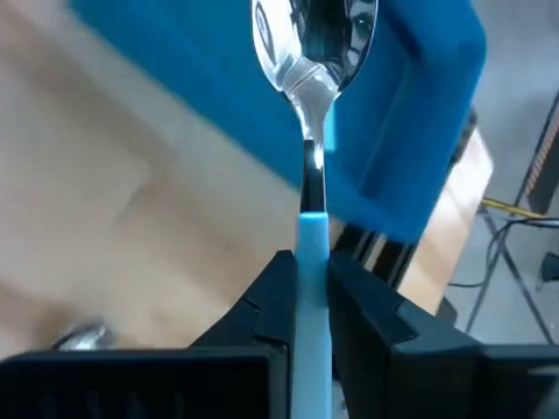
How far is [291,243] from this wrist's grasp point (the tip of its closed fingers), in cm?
17.0

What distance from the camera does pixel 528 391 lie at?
0.117 feet

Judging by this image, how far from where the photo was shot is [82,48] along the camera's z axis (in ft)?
0.61

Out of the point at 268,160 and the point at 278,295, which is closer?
the point at 278,295

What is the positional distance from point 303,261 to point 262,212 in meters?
0.16

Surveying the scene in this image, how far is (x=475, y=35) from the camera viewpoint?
294 millimetres

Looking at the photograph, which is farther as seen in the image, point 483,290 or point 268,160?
point 483,290

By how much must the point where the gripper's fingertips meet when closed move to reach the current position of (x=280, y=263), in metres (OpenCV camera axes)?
(-0.012, -0.005, -0.014)

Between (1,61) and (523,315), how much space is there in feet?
11.83

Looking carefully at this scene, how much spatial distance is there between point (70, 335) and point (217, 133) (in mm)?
136

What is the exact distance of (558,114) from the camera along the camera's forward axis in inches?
121.93

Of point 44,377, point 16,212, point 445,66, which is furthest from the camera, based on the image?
point 445,66

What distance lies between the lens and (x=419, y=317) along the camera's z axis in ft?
0.23

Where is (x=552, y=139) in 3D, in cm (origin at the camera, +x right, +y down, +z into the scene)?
(223.6, -57.6, 304.8)

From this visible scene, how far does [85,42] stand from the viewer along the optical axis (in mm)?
188

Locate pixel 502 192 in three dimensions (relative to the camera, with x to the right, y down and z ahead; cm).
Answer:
(153.9, -11.6, 258.3)

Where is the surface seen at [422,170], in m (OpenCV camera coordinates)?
(0.107, -0.029, 0.283)

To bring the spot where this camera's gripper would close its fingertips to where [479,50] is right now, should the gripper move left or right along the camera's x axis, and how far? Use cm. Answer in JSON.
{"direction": "right", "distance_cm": 14.7}

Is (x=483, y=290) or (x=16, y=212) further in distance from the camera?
(x=483, y=290)

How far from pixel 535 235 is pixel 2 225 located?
3551 mm

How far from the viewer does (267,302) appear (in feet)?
0.24

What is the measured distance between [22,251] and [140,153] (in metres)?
0.07

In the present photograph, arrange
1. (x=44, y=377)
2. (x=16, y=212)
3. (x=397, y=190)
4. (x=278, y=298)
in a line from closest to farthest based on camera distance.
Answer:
(x=44, y=377)
(x=278, y=298)
(x=16, y=212)
(x=397, y=190)

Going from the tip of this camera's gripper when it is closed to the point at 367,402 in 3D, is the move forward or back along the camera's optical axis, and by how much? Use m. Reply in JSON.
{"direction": "back", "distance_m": 0.035}

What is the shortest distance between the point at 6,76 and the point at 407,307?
0.630 feet

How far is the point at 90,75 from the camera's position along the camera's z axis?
7.47 inches

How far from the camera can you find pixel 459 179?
423mm
